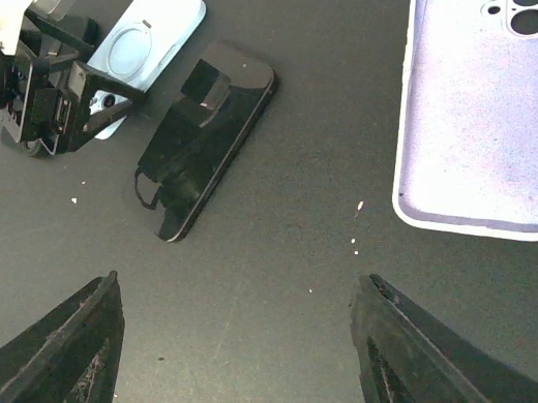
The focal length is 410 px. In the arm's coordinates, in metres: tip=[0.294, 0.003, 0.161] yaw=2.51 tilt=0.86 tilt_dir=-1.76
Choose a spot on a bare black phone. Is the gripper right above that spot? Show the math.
Bare black phone: pixel (221, 100)
Where the gripper would land: (361, 288)
Gap right in the picture ≈ -0.086 m
Gap up in the picture ≈ 0.131 m
Picture right, in the arm's axes = (cos(yaw), sin(yaw)) = (cos(2.51), sin(2.51)) = (-0.807, 0.590)
Picture up, in the arm's axes = (-sin(yaw), cos(yaw)) = (-0.590, -0.807)
Move = gap right * picture right + gap up * picture up = -0.086 * (-0.807, 0.590) + 0.131 * (-0.590, -0.807) = (-0.008, -0.156) m
Target = tip + move = (0.294, 0.003) + (-0.008, -0.156) = (0.286, -0.153) m
Distance to move = sqrt((-0.008)^2 + (-0.156)^2) = 0.156 m
Lined up (within 0.02 m)? 0.156 >= 0.02, so no
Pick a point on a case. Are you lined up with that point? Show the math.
Case: pixel (476, 165)
Where the gripper would land: (361, 288)
Gap right in the picture ≈ 0.066 m
Gap up in the picture ≈ 0.061 m
Picture right, in the arm's axes = (cos(yaw), sin(yaw)) = (cos(2.51), sin(2.51)) = (-0.807, 0.590)
Picture up, in the arm's axes = (-sin(yaw), cos(yaw)) = (-0.590, -0.807)
Move = gap right * picture right + gap up * picture up = 0.066 * (-0.807, 0.590) + 0.061 * (-0.590, -0.807) = (-0.089, -0.010) m
Target = tip + move = (0.294, 0.003) + (-0.089, -0.010) = (0.205, -0.007) m
Distance to move = sqrt((-0.089)^2 + (-0.010)^2) = 0.090 m
Lined up (within 0.02 m)? 0.090 >= 0.02, so no
